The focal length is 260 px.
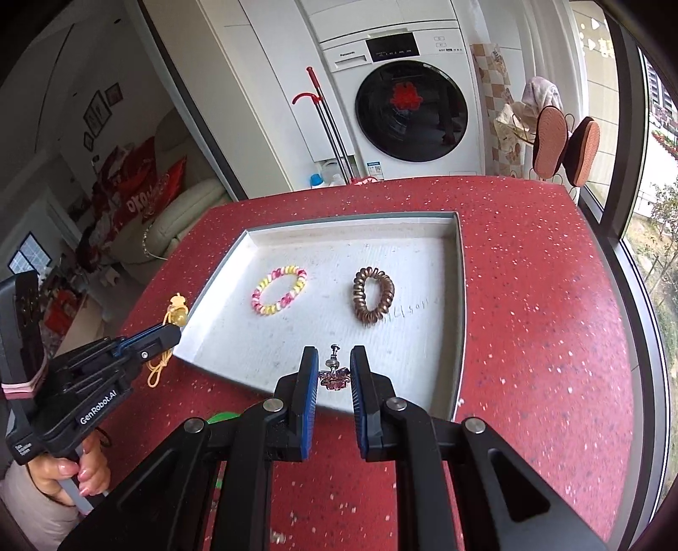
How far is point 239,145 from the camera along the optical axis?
37.91 inches

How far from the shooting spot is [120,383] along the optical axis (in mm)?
113

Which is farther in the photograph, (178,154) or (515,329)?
(178,154)

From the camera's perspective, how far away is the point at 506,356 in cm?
17.1

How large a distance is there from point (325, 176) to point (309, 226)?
43.18 inches

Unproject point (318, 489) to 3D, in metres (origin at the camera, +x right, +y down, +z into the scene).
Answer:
(-0.010, 0.150, 0.154)

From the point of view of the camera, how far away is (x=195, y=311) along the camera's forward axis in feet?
0.948

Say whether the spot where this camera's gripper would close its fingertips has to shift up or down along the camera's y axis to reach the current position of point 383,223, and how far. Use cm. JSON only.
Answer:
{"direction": "up", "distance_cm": 11.2}

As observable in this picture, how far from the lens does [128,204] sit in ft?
5.072

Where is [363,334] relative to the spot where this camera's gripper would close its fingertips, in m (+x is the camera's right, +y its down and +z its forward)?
(0.027, 0.003, 0.099)

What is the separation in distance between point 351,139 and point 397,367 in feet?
3.915

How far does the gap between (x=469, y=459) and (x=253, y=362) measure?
22.9cm

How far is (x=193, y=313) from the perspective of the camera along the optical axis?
0.942 ft

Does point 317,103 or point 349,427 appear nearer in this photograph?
point 349,427

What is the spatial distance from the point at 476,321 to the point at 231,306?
0.279 m

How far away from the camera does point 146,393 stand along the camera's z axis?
0.271 metres

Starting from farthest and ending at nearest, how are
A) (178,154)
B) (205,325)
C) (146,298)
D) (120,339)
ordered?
(178,154) > (146,298) > (205,325) > (120,339)

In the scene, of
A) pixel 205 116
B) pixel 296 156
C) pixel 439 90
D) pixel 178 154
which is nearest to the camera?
pixel 439 90

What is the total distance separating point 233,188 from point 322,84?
66.7 cm

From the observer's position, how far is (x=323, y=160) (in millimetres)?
1271

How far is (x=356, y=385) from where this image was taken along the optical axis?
8.9 centimetres

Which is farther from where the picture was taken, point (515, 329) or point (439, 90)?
point (439, 90)

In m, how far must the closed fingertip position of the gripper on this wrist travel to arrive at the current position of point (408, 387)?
0.088

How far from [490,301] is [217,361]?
0.287 meters

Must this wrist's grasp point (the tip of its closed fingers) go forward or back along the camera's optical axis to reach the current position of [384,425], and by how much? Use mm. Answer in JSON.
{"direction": "back", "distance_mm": 59}

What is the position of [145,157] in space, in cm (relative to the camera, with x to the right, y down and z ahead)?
(-171.9, -121.5, 171.0)

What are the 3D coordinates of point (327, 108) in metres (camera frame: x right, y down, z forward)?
(-0.016, -0.697, 0.831)
